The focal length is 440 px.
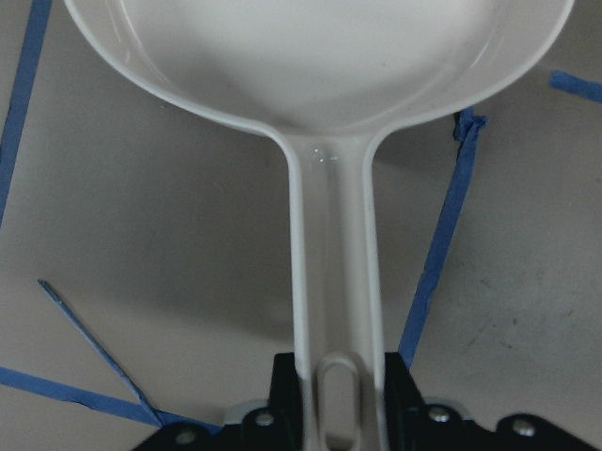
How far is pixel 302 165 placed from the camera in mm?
161

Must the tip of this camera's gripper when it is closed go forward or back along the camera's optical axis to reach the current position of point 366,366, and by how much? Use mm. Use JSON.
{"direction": "back", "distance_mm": 19}

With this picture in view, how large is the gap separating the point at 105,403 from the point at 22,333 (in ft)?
0.199

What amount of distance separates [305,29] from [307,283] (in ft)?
0.447

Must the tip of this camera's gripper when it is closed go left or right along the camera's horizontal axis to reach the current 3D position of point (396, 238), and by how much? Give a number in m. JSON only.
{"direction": "right", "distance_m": 0.038}

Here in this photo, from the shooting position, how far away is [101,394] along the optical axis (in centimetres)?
24.4

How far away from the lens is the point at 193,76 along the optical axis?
0.695 feet

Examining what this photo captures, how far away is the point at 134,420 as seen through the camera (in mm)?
246

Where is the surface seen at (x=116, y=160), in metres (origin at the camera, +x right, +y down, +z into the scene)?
(-0.101, -0.036, 0.234)

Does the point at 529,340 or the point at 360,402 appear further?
the point at 529,340

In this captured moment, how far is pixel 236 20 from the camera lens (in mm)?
215

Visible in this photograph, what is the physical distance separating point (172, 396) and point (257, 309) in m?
0.069

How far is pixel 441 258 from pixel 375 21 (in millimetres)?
129

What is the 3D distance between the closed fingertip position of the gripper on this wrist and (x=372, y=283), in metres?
0.043

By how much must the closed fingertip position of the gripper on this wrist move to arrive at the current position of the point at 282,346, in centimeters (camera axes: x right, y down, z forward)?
(-2.4, 0.9, 8.3)

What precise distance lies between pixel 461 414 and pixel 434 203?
0.475ft

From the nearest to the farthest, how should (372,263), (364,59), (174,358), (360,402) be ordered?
(360,402), (372,263), (364,59), (174,358)

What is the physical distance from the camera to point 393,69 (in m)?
0.221

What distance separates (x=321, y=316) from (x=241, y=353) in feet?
0.354

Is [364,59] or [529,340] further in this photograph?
[529,340]

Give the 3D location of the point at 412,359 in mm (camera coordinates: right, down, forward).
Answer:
(61, 74, 244)

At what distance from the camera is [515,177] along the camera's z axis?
0.237m

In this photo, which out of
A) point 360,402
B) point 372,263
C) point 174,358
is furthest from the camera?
point 174,358

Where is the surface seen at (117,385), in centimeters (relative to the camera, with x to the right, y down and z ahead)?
(-10.4, 8.9, 24.4)

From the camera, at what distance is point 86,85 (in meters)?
0.231

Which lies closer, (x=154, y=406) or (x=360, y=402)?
(x=360, y=402)

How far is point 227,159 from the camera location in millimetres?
235
